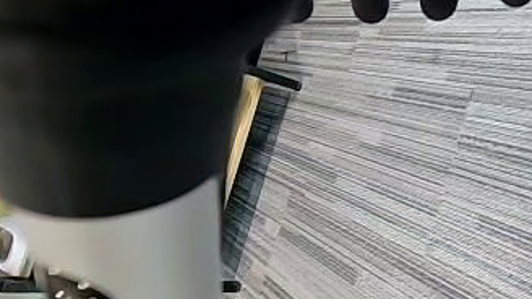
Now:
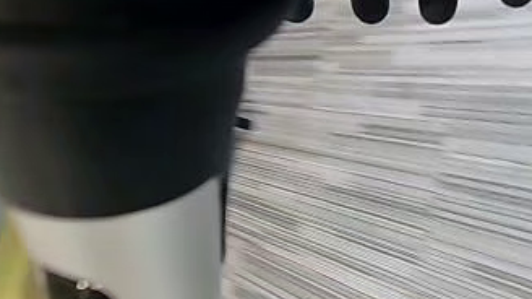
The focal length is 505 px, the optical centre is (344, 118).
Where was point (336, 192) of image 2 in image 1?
[368, 149]
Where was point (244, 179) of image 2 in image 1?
[290, 134]
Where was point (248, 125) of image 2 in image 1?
[297, 86]
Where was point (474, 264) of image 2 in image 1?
[481, 216]
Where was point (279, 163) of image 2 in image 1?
[321, 121]
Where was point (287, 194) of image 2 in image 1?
[327, 149]
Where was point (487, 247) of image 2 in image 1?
[496, 202]
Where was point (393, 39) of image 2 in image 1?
hidden
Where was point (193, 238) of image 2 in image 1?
on the gripper
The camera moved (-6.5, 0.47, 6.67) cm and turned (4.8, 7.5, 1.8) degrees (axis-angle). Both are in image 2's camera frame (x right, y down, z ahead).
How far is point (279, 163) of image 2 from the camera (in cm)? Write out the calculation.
Match in image 1: (321, 121)
Lens distortion: small
Without the rotation = (321, 121) rotated by (-4.8, -7.5, -1.8) degrees = (254, 166)
Shift in x = 254 - 279 = -25 px
Pixels from centre = 254 - 344 = -90 px
Depth = (focal length · move right - pixels from centre · move ahead) / shift = (505 · (-6.5) - (-90) · 6.67) / (-25) = (-3282.5 - (-600.3)) / (-25) = -2682.2 / (-25) = 107.3 cm
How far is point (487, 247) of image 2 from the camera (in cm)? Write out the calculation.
Match in image 1: (496, 202)
Lens distortion: small
Without the rotation = (496, 202) rotated by (-4.8, -7.5, -1.8) degrees = (431, 239)
Shift in x = 431 - 487 = -56 px
Pixels from centre = 431 - 344 = 87 px
Depth = (focal length · move right - pixels from centre · move ahead) / shift = (505 · (-6.5) - 87 · 6.67) / (-56) = (-3282.5 - 580.29) / (-56) = -3862.79 / (-56) = 69.0 cm
